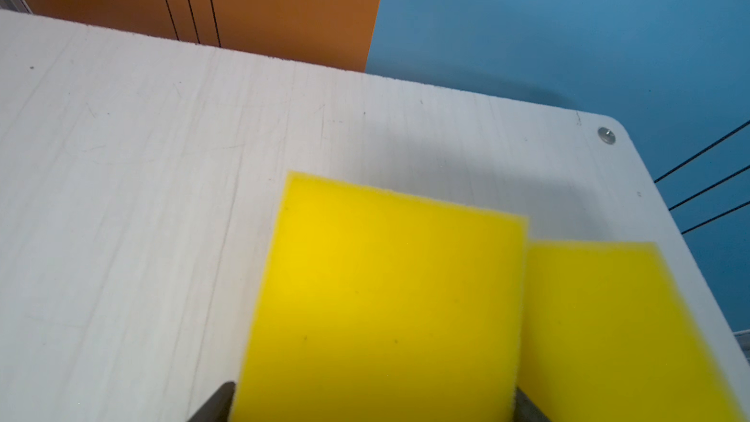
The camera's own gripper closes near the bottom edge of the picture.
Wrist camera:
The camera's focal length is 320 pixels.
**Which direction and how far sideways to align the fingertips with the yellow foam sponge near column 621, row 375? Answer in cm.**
right 7.6 cm

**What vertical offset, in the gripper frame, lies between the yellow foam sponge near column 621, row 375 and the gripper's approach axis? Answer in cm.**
up 0.2 cm

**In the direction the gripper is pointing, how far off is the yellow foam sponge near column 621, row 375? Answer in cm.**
about 0.7 cm

